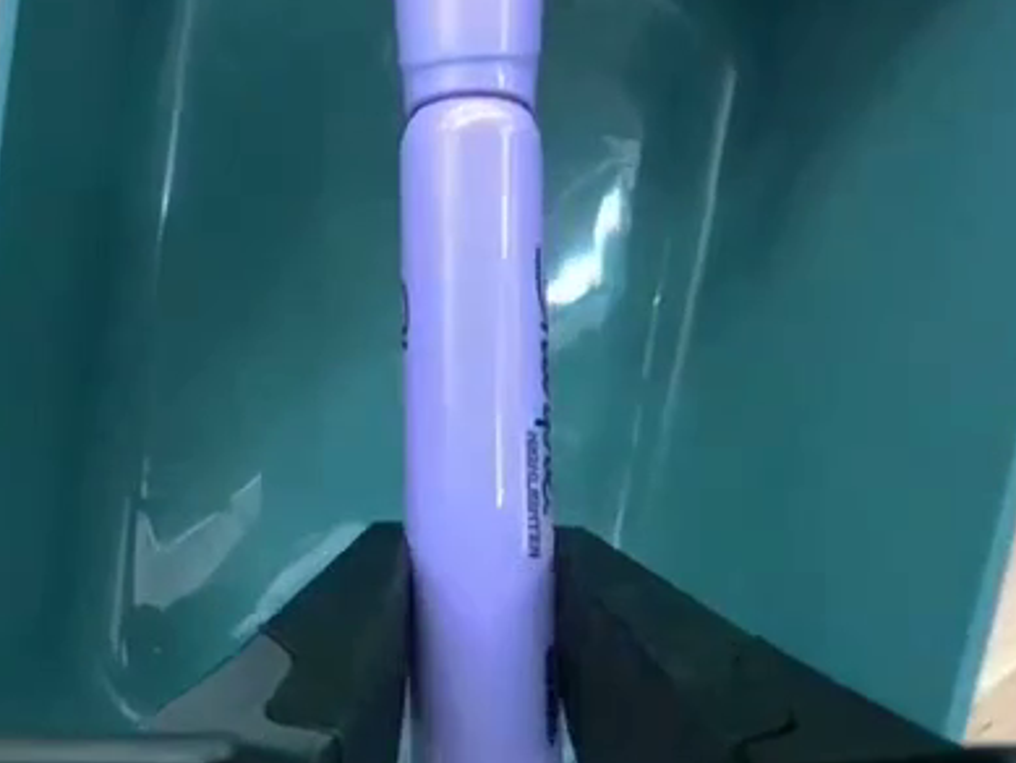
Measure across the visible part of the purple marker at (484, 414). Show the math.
True size ≈ 1.6 cm
Endpoints: (406, 417), (549, 413)
Size in the image = √((549 − 406)² + (417 − 413)²) = 143 px
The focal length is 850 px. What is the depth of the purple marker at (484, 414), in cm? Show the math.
Depth = focal length × true size ÷ size in the image = 850 × 1.6 ÷ 143 = 9.5 cm
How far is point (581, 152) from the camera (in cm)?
17.2
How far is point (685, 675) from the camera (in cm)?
6.8
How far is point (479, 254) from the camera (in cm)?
9.3
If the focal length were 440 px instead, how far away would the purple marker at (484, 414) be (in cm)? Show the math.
Depth = focal length × true size ÷ size in the image = 440 × 1.6 ÷ 143 = 4.9 cm
